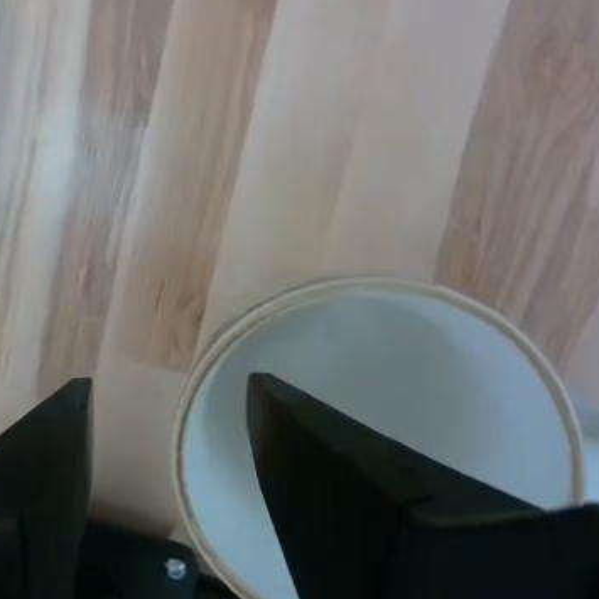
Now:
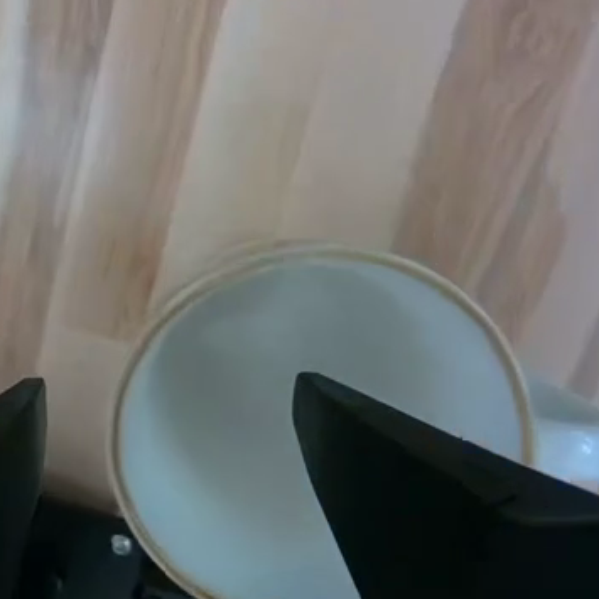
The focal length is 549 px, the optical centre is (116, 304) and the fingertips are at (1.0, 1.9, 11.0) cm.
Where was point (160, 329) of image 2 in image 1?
[218, 357]
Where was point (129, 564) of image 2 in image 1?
[182, 588]
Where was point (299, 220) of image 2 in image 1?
[341, 256]
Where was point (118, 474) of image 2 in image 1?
[183, 493]
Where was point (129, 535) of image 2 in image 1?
[185, 557]
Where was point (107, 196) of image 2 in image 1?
[156, 236]
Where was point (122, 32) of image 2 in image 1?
[169, 87]
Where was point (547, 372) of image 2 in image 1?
out of view
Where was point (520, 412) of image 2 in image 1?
[570, 437]
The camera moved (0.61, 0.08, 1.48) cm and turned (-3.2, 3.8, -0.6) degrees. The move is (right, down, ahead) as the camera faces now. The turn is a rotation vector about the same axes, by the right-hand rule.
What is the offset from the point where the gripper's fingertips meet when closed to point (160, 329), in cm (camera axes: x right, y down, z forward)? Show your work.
Match in image 1: (218, 357)
Lens distortion: small
Without the rotation = (218, 357) rotated by (3.2, -3.8, 0.6) degrees = (180, 327)
Shift in x = 180 − 160 = 20 px
Pixels from centre = 180 − 116 = 64 px
Depth = (focal length × move right − pixels from centre × move ahead) ÷ shift = (549 × 0.61 − 64 × 1.48) ÷ 20 = (334.89 − 94.72) ÷ 20 = 240.17 ÷ 20 = 12.0 cm
Right of the camera = (x − centre x) × depth ÷ focal length = (160 − 116) × 12.0 ÷ 549 = 1.0 cm
Down from the camera = (y − centre y) × depth ÷ focal length = (329 − 304) × 12.0 ÷ 549 = 0.5 cm
From the fingertips = (right, down, depth) − fingertips = (1.0, 0.5, 12.0) − (1.0, 1.9, 11.0) = (0.0, -1.4, 1.0) cm
Between the fingers? maybe
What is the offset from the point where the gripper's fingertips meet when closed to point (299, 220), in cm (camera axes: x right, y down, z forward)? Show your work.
Match in image 1: (341, 256)
Lens distortion: small
Without the rotation = (341, 256) rotated by (3.2, -3.8, 0.6) degrees = (301, 229)
Shift in y = 229 − 220 = 9 px, too small to triangulate
Estimated depth ≈ 22.9 cm
Right of the camera = (x − centre x) × depth ÷ focal length = (299 − 116) × 22.9 ÷ 549 = 7.6 cm
Down from the camera = (y − centre y) × depth ÷ focal length = (220 − 304) × 22.9 ÷ 549 = -3.5 cm
From the fingertips = (right, down, depth) − fingertips = (7.6, -3.5, 22.9) − (1.0, 1.9, 11.0) = (6.6, -5.4, 11.9) cm
Between the fingers? no
